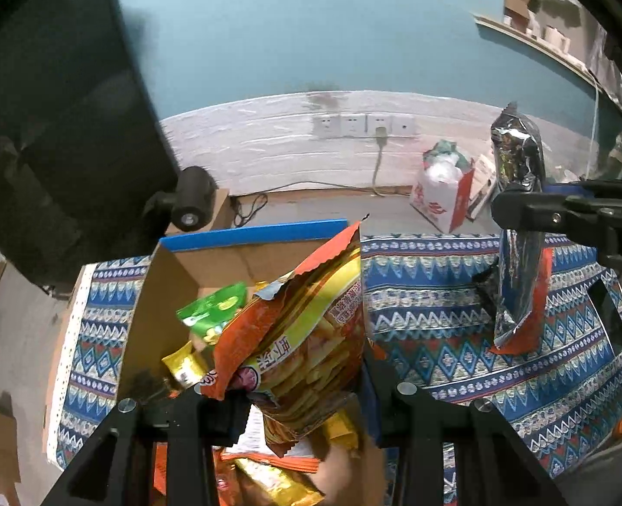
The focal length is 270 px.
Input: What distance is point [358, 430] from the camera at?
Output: 21.0 cm.
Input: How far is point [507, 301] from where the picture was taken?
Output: 13.7 cm.
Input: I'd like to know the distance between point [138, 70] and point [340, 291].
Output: 91.0 cm.
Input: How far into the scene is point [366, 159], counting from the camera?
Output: 87.7 cm.
